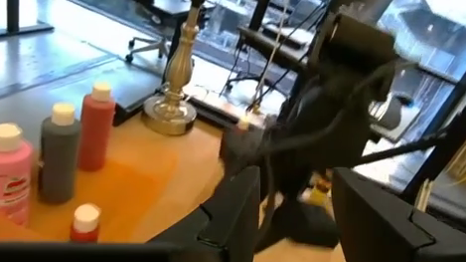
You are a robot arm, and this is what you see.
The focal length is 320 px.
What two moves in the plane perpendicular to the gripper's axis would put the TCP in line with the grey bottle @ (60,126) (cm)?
29.3 cm left, 9.6 cm down
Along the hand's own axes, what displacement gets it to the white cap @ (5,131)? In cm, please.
30.9 cm left, 7.7 cm down, 24.3 cm forward
